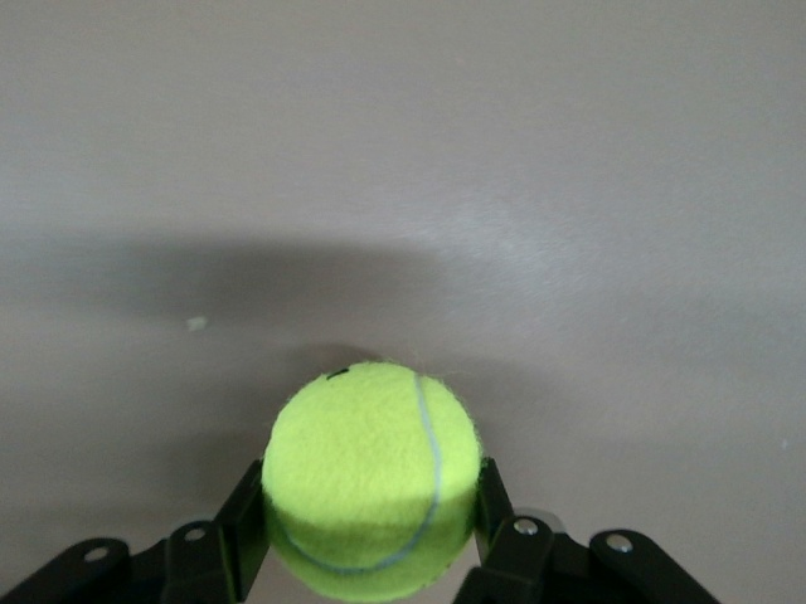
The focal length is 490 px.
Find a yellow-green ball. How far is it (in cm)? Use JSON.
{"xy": [373, 458], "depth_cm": 12.4}
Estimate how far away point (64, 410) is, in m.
0.187
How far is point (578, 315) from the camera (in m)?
0.195
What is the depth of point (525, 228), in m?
0.191
